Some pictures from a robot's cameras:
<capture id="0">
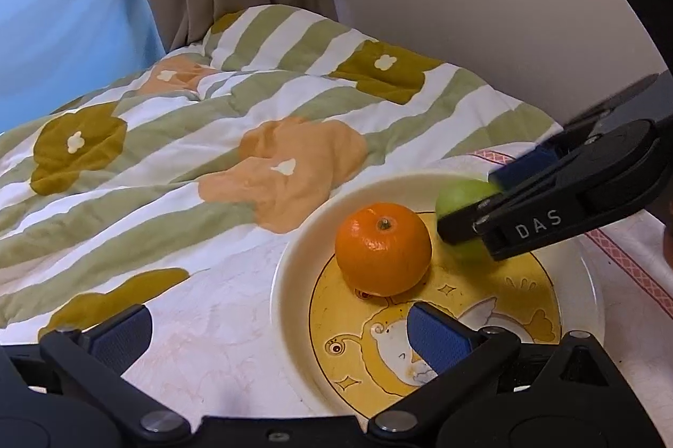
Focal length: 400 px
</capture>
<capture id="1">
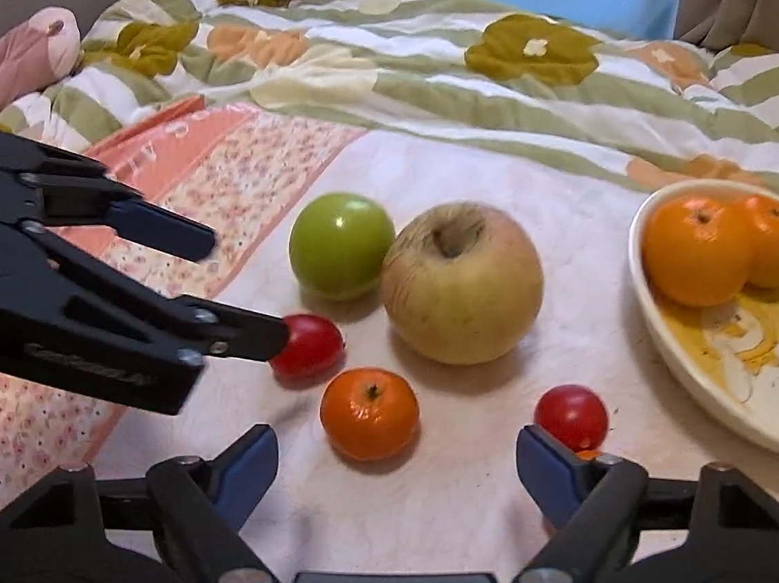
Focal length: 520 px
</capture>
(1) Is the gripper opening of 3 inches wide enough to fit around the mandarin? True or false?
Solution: True.
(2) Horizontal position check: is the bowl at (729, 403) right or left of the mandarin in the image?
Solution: Right.
